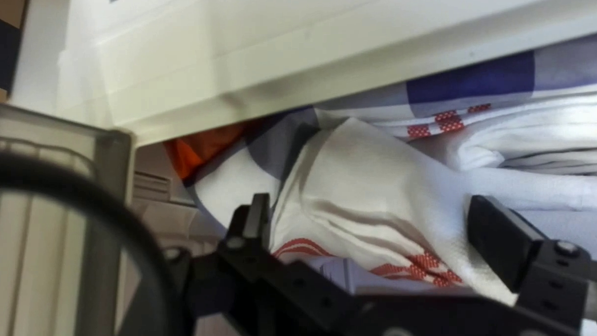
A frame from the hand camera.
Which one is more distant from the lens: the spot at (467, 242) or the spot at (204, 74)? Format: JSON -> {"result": "spot at (467, 242)"}
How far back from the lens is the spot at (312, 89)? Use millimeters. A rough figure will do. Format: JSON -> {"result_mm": 112}
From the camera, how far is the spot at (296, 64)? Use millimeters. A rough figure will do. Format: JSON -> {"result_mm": 107}
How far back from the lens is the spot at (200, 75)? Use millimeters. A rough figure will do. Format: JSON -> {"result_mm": 125}
